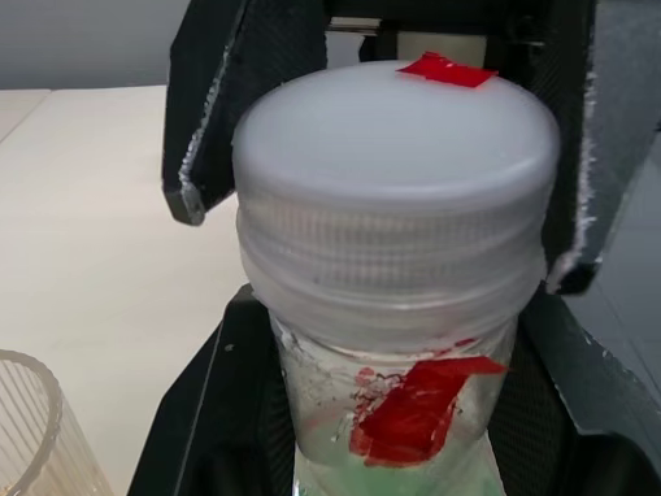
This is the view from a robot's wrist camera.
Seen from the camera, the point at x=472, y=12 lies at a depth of 9.8 cm.
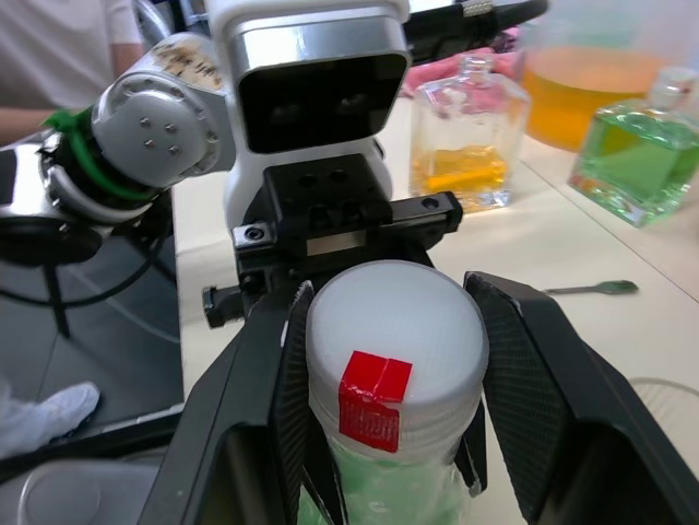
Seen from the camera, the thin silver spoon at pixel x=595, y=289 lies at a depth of 35.3 cm.
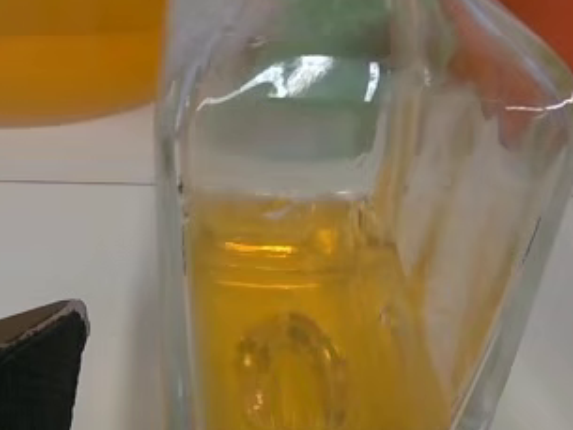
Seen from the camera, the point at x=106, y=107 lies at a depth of 33.9 cm.
